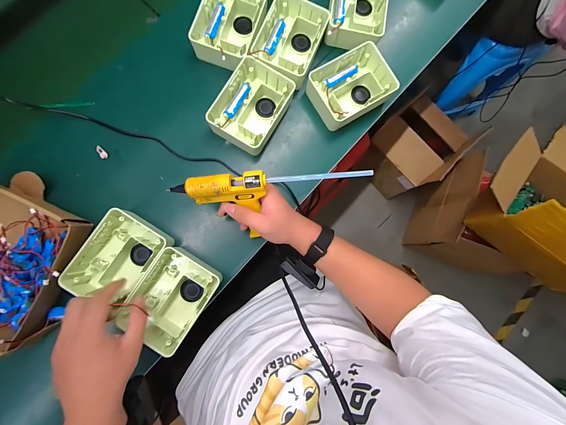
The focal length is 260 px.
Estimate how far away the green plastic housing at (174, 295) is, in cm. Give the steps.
Endpoints: (201, 260), (144, 344)
Real span ~ 16.8 cm
Apparent span = sqrt((201 - 144)**2 + (344 - 260)**2) = 102 px
Distance = focal length * real span / apparent span = 260 * 16.8 / 102 = 42.8 cm
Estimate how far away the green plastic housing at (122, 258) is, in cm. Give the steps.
Endpoints: (136, 215), (75, 296)
Real span ~ 16.8 cm
Apparent span = sqrt((136 - 75)**2 + (296 - 215)**2) = 101 px
Distance = focal length * real span / apparent span = 260 * 16.8 / 101 = 43.2 cm
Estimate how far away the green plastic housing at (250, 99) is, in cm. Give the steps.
Endpoints: (273, 68), (228, 141)
Real span ~ 15.6 cm
Apparent span = sqrt((273 - 228)**2 + (141 - 68)**2) = 86 px
Distance = focal length * real span / apparent span = 260 * 15.6 / 86 = 47.2 cm
